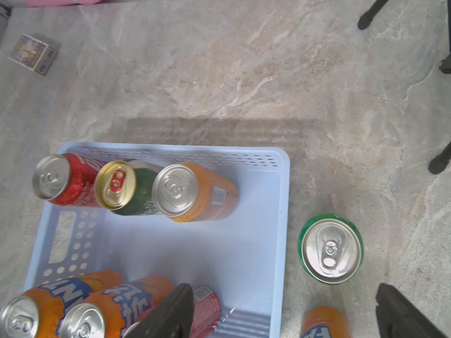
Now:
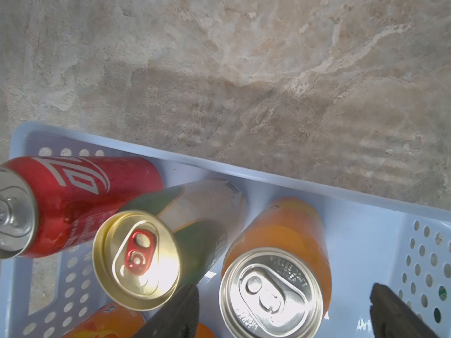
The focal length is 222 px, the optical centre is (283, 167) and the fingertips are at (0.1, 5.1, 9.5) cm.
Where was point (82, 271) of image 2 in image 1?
[87, 235]
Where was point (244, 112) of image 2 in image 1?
[191, 133]
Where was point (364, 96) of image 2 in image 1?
[256, 114]
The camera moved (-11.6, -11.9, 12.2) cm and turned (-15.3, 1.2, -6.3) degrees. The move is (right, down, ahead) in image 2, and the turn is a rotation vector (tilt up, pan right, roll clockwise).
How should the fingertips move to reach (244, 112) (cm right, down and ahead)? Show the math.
Same point in image 1: (191, 133)
Lens distortion: small
With the camera's turn undone = (191, 133) rotated by (15.3, -1.2, 6.3) degrees = (185, 56)
Disparity in x = 185 - 244 = -59 px
Pixels from centre = 185 - 283 = -98 px
Depth = (focal length × move right - pixels from centre × move ahead) / disparity = (222 × (-11.6) - (-98) × 12.2) / (-59) = (-2575.2 - (-1195.6)) / (-59) = -1379.6 / (-59) = 23.4 cm
Right of the camera ≈ -4.2 cm
Down from the camera ≈ -5.4 cm
Offset = (right, down, depth) - fingertips = (-4.2, -5.4, 23.4) - (0.1, 5.1, 9.5) = (-4.3, -10.5, 13.9) cm
Between the fingers? no
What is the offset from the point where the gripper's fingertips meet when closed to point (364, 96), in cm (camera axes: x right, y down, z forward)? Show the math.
Same point in image 1: (256, 114)
Lens distortion: small
With the camera's turn undone = (256, 114) rotated by (15.3, -1.2, 6.3) degrees = (258, 42)
Disparity in x = 258 - 364 = -106 px
Pixels from centre = 258 - 283 = -25 px
Depth = (focal length × move right - pixels from centre × move ahead) / disparity = (222 × (-11.6) - (-25) × 12.2) / (-106) = (-2575.2 - (-305)) / (-106) = -2270.2 / (-106) = 21.4 cm
Right of the camera ≈ 7.8 cm
Down from the camera ≈ -6.5 cm
Offset = (right, down, depth) - fingertips = (7.8, -6.5, 21.4) - (0.1, 5.1, 9.5) = (7.7, -11.6, 11.9) cm
Between the fingers? no
